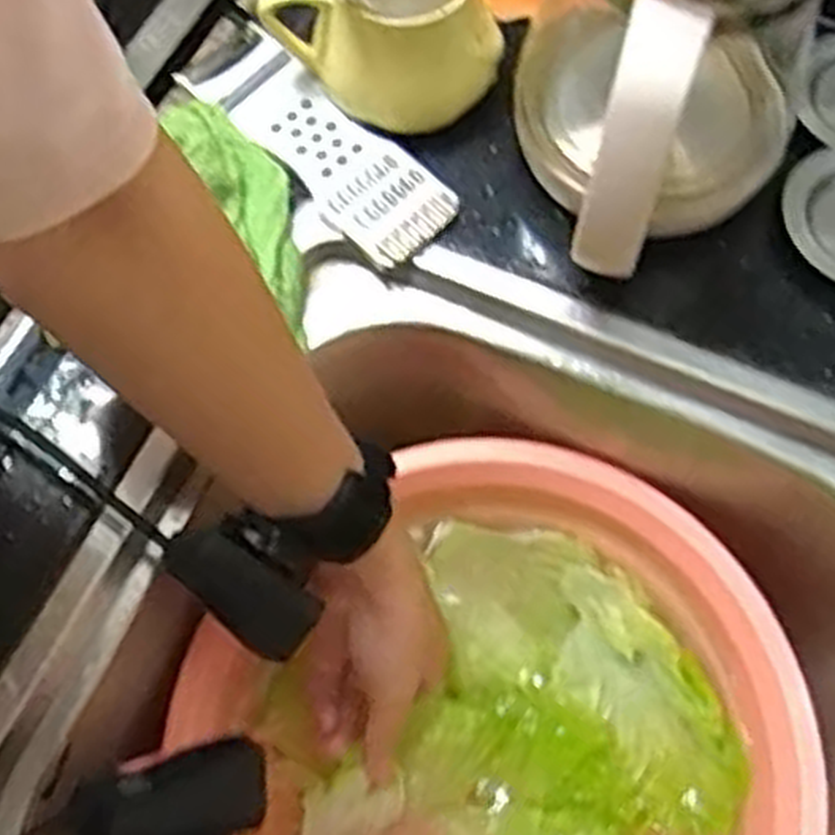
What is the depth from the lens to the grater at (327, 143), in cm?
56.7
